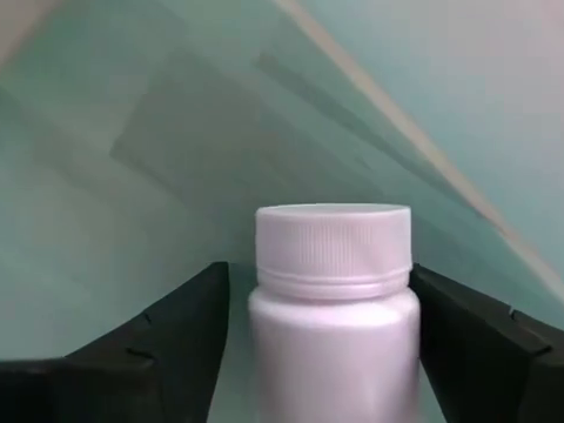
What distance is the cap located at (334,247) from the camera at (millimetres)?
78
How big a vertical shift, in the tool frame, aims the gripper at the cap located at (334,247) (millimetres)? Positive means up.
22
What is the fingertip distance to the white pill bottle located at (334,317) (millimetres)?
33
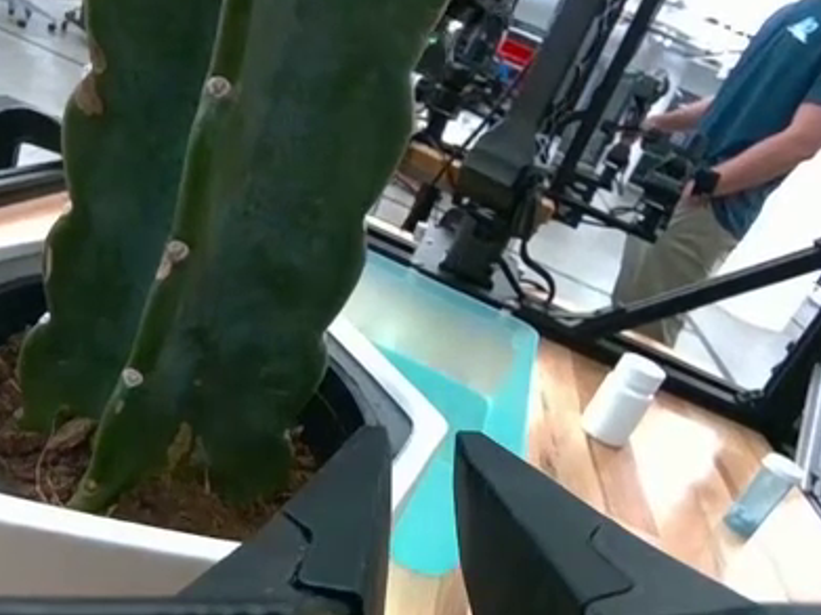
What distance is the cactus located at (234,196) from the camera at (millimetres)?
134
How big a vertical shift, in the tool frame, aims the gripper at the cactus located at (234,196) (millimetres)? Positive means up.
38
